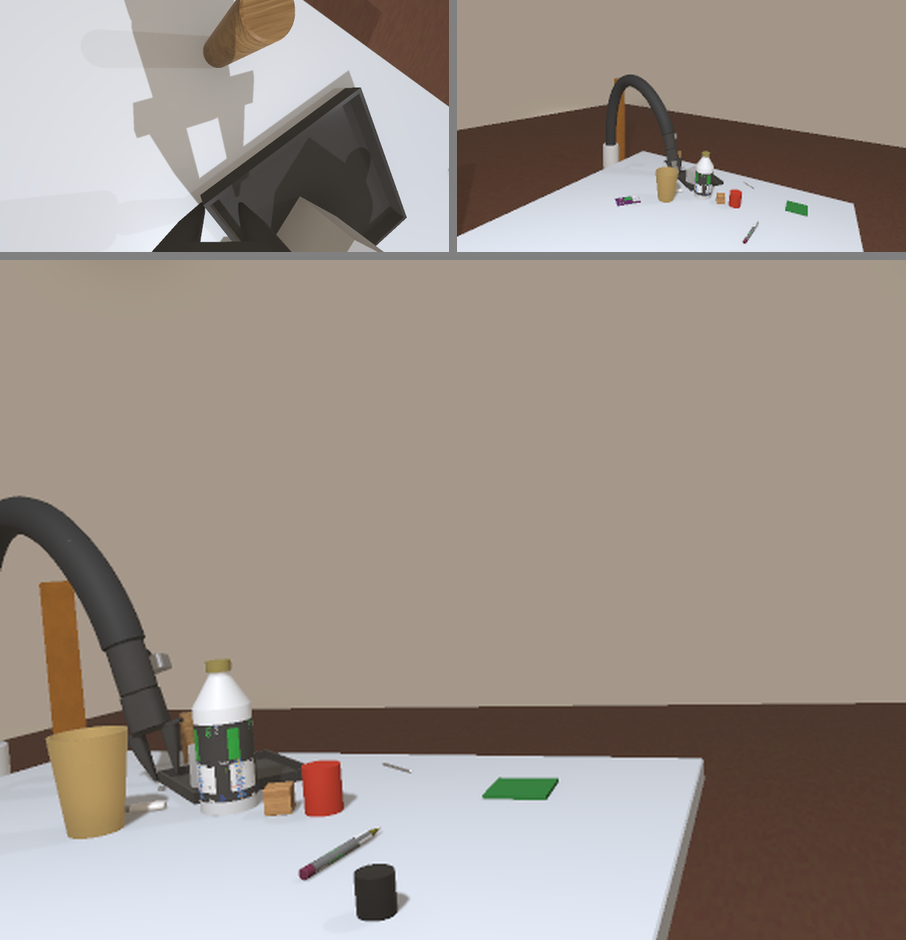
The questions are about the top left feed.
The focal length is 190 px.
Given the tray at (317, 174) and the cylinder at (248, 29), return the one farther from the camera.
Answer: the tray
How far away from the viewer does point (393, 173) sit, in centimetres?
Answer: 21.6 cm
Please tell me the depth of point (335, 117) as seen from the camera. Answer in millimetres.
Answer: 176 mm
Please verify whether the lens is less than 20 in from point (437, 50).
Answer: no
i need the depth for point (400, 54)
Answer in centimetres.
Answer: 110.6 cm
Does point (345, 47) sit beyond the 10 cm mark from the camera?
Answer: yes
